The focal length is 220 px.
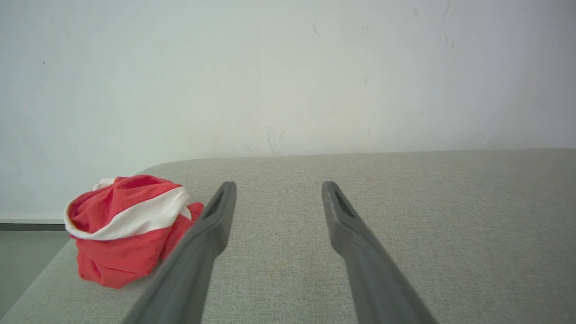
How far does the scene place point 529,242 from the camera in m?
0.231

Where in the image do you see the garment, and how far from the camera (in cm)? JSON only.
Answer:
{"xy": [126, 229], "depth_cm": 21.0}

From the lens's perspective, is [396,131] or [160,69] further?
[396,131]

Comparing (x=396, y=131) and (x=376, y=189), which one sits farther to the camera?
(x=396, y=131)

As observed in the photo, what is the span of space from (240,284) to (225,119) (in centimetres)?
40.7

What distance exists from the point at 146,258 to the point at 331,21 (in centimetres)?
48.2

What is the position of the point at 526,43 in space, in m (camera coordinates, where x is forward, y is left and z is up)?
(0.447, -0.527, 0.247)

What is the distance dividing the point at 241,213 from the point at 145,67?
0.404m

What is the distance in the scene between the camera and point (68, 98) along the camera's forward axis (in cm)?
51.0

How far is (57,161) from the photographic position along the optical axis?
60.6 cm

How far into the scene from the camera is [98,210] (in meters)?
0.217

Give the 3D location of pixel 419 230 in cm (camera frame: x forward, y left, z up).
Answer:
(26.4, -16.0, -9.0)

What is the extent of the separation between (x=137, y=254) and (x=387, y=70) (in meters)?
0.542

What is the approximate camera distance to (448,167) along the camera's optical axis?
0.363 m

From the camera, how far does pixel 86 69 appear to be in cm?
47.6

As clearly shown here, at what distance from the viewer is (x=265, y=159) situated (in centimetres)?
46.3

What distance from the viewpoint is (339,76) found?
0.491 meters
